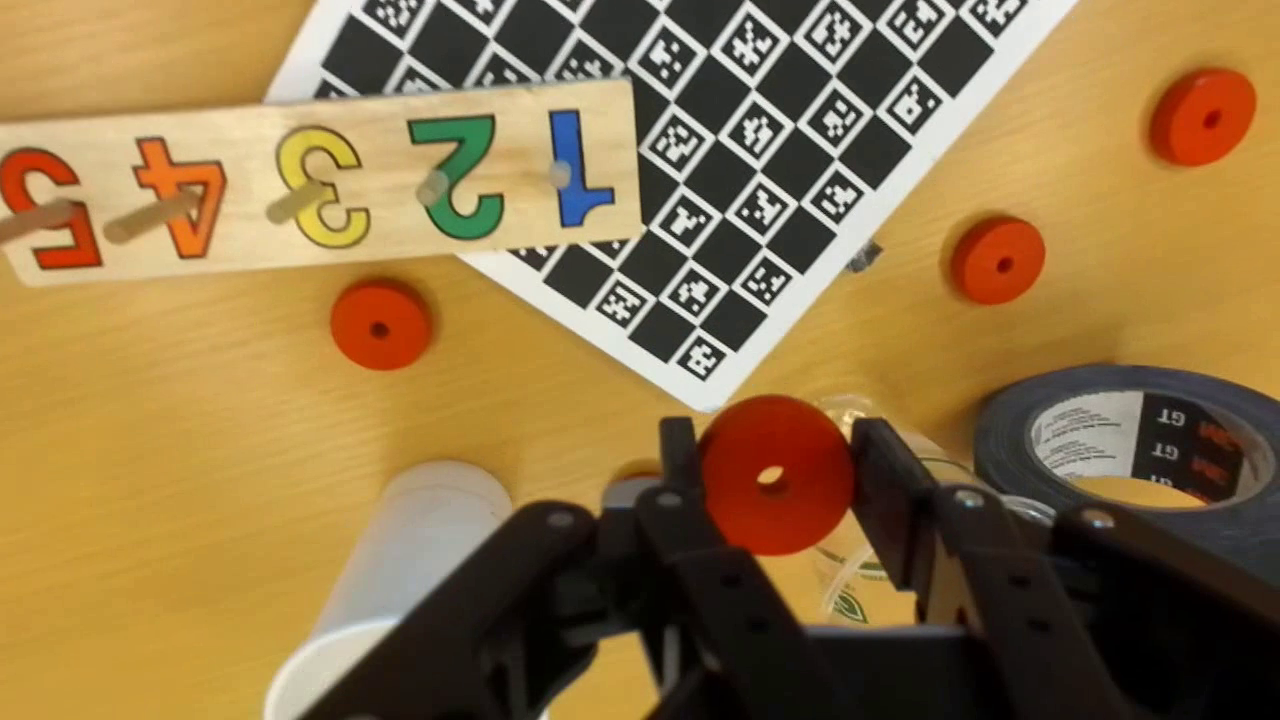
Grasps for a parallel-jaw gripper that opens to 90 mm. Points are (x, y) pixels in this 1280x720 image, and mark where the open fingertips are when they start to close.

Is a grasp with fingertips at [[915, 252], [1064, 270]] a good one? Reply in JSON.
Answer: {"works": true}

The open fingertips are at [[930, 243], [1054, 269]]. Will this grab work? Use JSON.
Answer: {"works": true}

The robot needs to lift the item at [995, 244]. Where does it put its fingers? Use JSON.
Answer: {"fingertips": [[949, 315], [1038, 196]]}

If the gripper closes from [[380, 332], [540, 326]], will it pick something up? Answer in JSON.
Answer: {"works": false, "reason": "finger_hits_object"}

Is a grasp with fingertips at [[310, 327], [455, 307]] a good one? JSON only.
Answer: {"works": true}

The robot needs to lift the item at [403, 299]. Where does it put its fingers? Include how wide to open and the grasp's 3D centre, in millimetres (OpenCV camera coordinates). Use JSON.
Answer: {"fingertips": [[306, 289], [456, 349]], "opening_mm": 59, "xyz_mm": [-101, -17, 285]}

